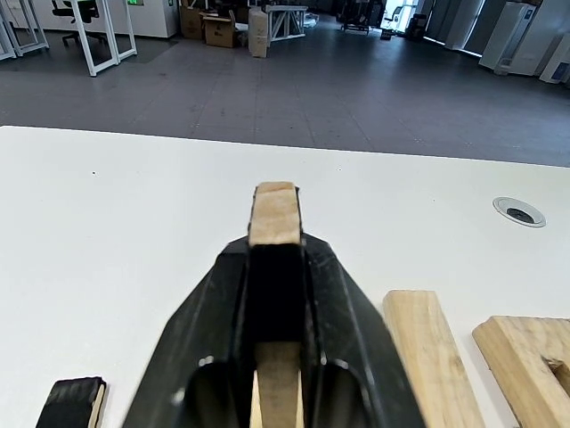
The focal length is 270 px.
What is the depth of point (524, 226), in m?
0.314
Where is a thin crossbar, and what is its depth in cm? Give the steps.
Location: (275, 209)
Opposite edges: (251, 215), (299, 212)
Apparent size = √((299 − 251)² + (215 − 212)²) = 48 px
Real size ≈ 1.3 cm
Depth = focal length × real size / apparent size = 270 × 1.3 / 48 = 7.3 cm
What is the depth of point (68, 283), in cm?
20.4
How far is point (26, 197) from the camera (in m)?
0.270
